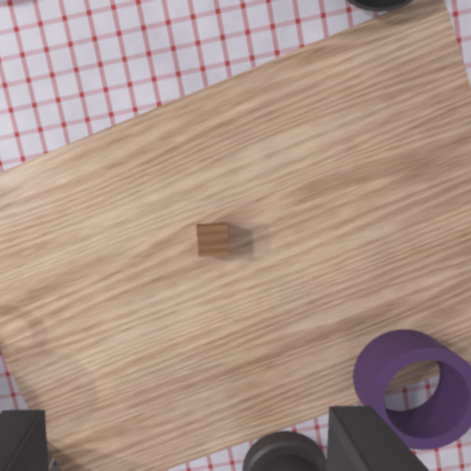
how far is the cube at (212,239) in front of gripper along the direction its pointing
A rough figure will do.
30 cm
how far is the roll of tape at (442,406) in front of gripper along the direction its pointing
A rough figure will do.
30 cm
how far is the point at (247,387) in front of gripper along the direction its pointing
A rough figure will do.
32 cm
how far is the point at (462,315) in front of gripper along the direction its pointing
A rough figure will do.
32 cm
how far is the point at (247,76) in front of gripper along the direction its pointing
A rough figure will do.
33 cm
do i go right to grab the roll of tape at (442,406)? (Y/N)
Y
